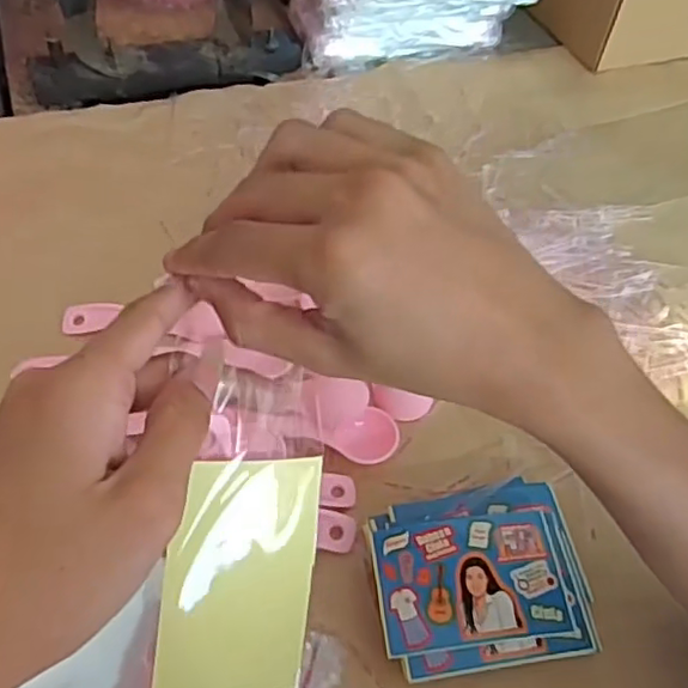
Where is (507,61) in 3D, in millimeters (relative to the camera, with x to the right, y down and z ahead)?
(163, -280, 701)

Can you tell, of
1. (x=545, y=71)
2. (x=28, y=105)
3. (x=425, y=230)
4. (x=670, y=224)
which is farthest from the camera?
(x=545, y=71)

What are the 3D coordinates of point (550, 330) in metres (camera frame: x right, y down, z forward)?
(0.070, -0.004, 0.239)

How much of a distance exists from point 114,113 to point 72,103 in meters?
0.036

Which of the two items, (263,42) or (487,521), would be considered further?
(263,42)

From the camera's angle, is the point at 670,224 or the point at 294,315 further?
the point at 670,224

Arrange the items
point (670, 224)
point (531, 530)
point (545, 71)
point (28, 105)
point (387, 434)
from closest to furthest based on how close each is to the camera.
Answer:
point (531, 530) → point (387, 434) → point (670, 224) → point (28, 105) → point (545, 71)

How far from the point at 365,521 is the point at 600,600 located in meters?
0.125

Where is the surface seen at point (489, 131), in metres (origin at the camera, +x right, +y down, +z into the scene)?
(0.128, -0.187, 0.622)

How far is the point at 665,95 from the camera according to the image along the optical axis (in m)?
0.653

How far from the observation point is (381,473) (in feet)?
1.353

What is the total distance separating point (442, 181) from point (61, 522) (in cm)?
15.6

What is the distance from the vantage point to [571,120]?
0.632 meters

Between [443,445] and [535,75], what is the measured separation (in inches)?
16.80

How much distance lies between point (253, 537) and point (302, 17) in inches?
22.19

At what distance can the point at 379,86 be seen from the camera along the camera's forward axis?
0.647 metres

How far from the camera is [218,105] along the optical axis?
61.2 centimetres

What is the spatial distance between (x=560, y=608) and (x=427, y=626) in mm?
66

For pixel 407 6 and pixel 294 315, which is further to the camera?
pixel 407 6

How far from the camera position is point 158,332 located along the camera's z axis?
0.795ft

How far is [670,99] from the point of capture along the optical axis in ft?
2.111

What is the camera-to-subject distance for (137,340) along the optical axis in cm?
23.0

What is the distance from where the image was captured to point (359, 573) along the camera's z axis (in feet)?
1.236
